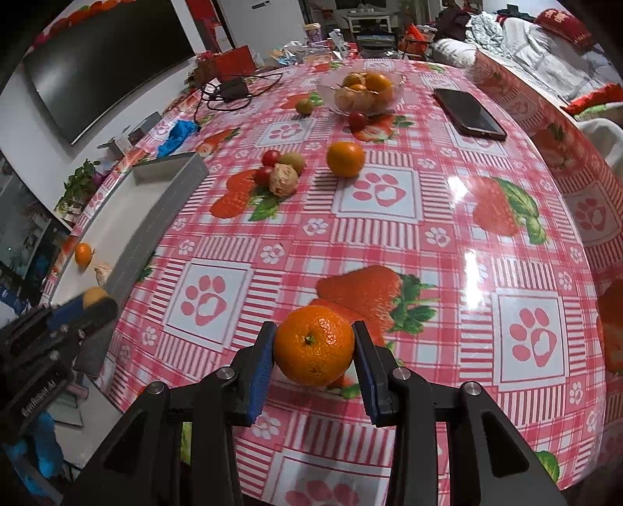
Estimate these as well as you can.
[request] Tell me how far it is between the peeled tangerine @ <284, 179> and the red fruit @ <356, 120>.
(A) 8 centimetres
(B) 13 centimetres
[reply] B
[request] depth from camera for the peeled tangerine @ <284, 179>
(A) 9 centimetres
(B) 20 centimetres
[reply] B
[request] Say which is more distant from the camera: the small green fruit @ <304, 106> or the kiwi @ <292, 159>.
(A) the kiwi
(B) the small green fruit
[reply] B
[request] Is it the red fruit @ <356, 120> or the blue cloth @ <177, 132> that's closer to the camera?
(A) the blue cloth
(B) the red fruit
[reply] B
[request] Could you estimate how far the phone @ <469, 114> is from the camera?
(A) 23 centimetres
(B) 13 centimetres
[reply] A
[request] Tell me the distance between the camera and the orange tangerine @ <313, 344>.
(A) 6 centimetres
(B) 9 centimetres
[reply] B
